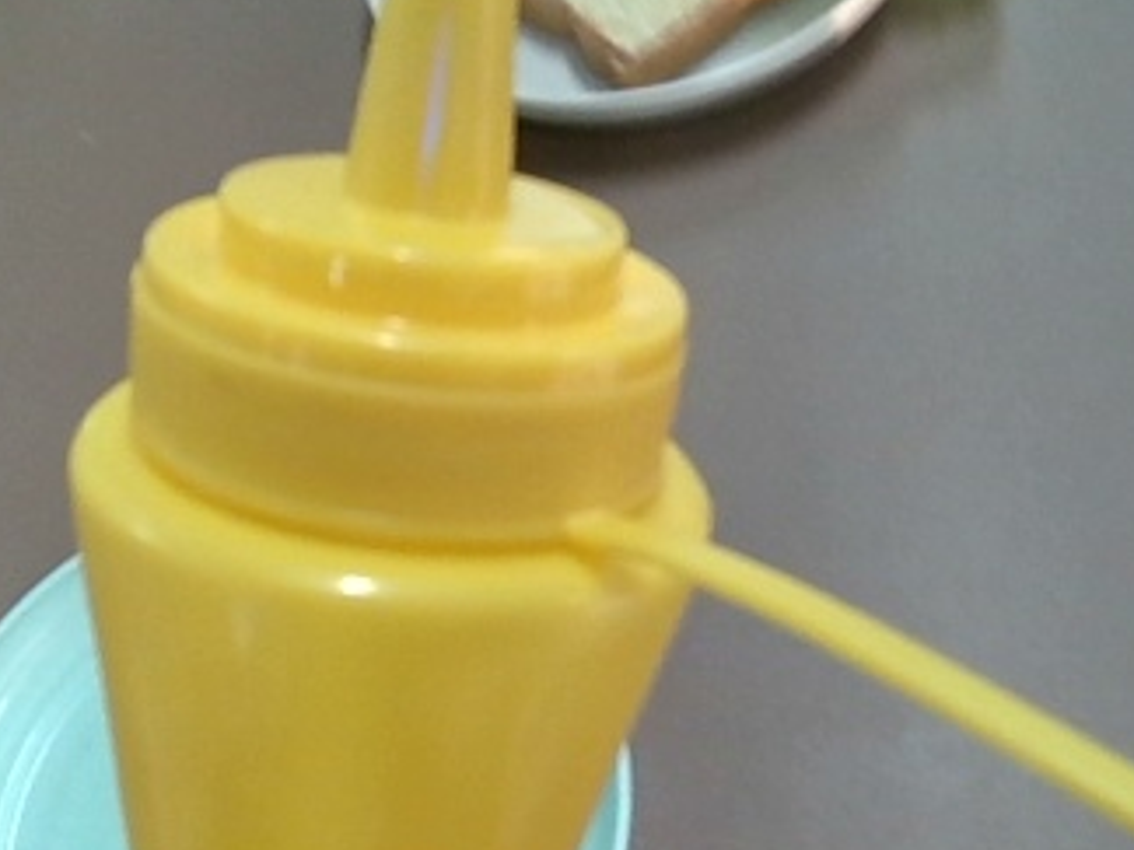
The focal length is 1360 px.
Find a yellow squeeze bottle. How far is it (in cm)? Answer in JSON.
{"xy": [404, 358], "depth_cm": 8.5}
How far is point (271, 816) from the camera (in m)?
0.097
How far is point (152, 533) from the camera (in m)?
0.092
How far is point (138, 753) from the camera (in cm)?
10.2
